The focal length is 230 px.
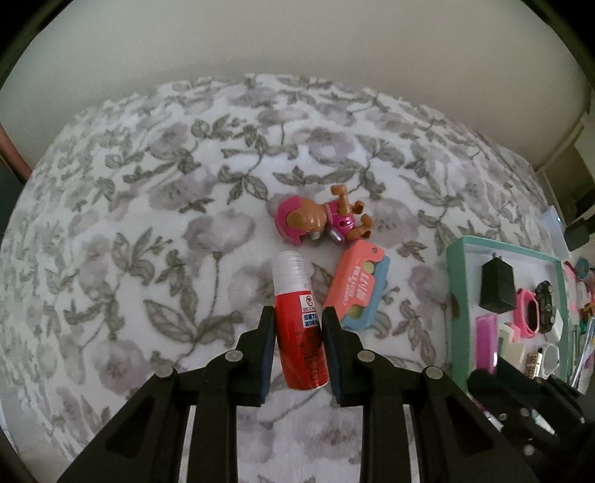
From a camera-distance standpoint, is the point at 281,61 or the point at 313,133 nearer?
the point at 313,133

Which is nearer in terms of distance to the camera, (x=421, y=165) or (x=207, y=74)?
(x=421, y=165)

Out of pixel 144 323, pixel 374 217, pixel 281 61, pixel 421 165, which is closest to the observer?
pixel 144 323

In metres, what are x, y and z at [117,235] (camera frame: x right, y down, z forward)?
(-0.192, -0.021, 0.189)

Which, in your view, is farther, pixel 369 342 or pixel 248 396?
pixel 369 342

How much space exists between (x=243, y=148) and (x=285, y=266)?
0.601 feet

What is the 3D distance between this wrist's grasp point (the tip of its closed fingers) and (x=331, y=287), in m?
0.05

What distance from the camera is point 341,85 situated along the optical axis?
304mm

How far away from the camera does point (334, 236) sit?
0.18 meters

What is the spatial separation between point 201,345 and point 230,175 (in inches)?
6.44

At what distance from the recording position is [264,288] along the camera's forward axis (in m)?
0.18

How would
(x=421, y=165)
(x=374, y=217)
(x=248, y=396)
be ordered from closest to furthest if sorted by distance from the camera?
1. (x=248, y=396)
2. (x=374, y=217)
3. (x=421, y=165)

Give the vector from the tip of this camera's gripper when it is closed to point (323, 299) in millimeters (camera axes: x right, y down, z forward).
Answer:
(22, 1, 52)

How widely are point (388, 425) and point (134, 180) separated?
316 millimetres

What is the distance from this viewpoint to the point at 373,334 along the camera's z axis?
0.569 feet

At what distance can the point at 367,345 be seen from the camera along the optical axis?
17.0 cm

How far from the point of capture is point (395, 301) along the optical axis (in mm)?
184

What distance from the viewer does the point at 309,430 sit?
14.3 cm

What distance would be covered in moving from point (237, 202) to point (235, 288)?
0.08m

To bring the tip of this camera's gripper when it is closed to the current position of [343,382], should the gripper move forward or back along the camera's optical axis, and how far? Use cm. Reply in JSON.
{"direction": "back", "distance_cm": 6.3}

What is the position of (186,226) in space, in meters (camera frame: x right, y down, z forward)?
(-0.105, -0.027, 0.199)

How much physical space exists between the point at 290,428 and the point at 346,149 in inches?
10.90

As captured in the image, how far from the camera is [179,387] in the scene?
2.49 inches

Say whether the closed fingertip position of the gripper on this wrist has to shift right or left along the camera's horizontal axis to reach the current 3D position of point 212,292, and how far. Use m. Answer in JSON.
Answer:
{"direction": "left", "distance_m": 0.069}

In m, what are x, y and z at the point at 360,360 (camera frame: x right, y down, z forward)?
(0.023, 0.038, 0.073)

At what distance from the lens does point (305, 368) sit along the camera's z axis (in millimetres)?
98

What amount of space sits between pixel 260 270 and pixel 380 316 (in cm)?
10.9
